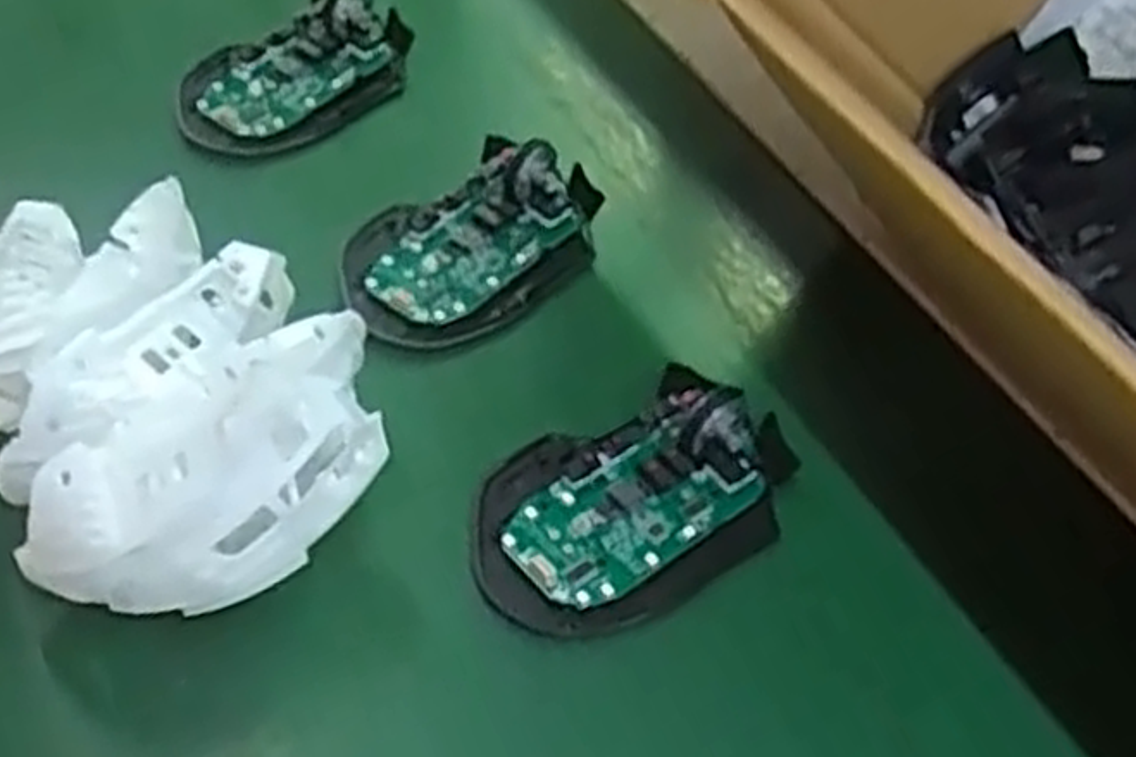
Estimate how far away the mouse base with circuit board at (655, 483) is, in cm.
43.2
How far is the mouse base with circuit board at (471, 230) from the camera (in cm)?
51.4
